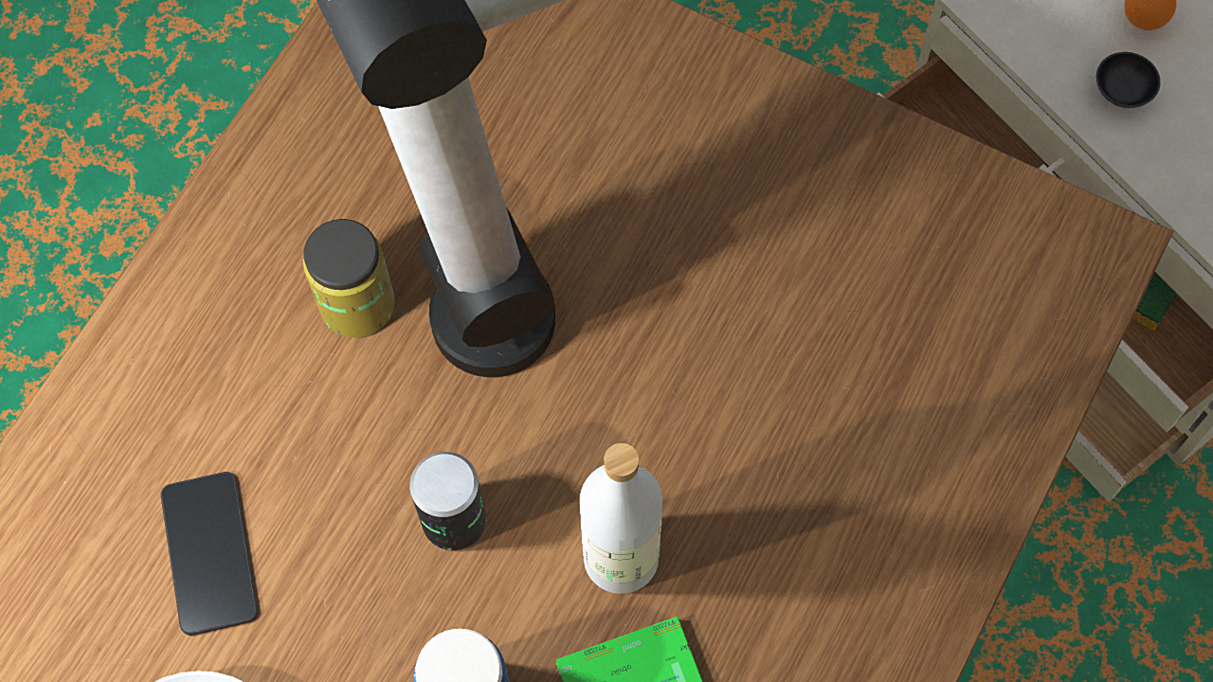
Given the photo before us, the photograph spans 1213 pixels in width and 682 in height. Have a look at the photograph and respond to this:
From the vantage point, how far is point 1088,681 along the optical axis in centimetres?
261.0

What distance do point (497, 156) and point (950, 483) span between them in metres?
0.609

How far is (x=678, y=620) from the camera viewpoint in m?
1.814

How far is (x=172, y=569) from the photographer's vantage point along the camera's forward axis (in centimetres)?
184.3

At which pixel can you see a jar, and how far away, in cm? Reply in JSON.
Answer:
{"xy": [349, 278], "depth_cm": 182.9}

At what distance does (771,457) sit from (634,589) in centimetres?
20.2

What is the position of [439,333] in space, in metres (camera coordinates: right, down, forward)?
(-0.174, -0.007, 1.911)

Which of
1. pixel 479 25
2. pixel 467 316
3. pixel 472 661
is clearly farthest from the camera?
pixel 467 316

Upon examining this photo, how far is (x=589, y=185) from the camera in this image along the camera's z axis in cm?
201.7

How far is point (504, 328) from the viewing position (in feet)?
6.041

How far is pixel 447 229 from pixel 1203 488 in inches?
59.68

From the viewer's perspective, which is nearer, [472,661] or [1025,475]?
[472,661]

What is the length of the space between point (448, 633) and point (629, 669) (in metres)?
0.206

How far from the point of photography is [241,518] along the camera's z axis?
6.114 ft

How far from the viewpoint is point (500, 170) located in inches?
79.74

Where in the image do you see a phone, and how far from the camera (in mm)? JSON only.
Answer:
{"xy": [208, 553], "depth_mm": 1849}

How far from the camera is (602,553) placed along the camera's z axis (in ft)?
5.650

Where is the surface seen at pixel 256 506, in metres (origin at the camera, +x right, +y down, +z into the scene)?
(-0.359, 0.169, 1.877)

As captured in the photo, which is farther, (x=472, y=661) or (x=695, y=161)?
(x=695, y=161)
